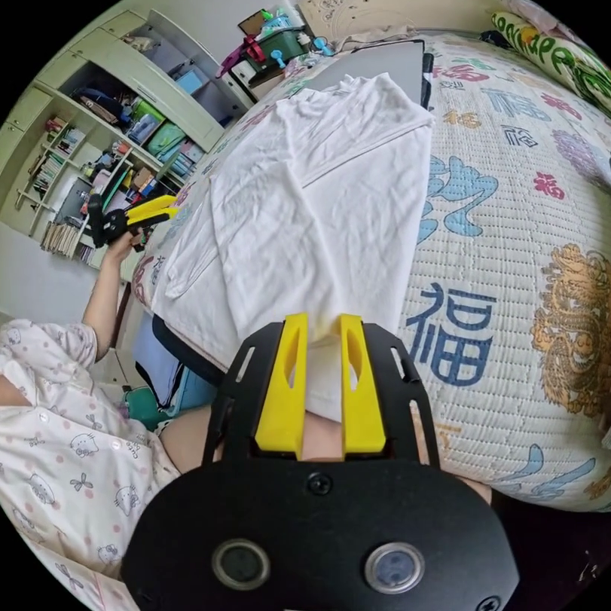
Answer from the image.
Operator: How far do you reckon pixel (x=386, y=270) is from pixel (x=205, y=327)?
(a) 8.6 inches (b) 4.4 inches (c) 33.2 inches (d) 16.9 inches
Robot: d
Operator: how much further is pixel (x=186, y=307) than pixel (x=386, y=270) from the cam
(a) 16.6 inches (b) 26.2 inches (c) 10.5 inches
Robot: c
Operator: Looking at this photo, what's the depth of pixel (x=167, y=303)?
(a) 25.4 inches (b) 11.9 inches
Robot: a
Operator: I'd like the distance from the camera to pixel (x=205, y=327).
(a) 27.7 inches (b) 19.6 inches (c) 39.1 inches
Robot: b
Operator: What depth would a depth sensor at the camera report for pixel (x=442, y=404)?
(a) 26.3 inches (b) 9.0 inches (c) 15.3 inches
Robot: b
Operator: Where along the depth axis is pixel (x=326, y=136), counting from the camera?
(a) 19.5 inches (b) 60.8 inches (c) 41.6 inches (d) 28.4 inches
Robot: a
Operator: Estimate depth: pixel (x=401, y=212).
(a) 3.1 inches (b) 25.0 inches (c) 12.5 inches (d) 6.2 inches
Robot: c
